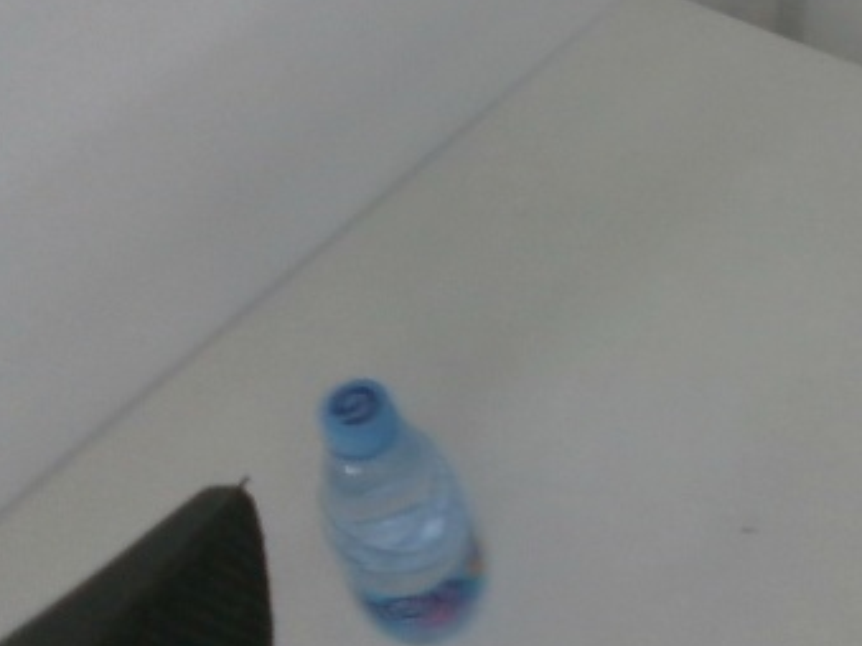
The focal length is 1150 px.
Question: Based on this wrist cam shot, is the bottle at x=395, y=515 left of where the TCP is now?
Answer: yes

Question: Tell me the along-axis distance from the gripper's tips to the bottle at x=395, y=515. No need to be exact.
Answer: 0.33m

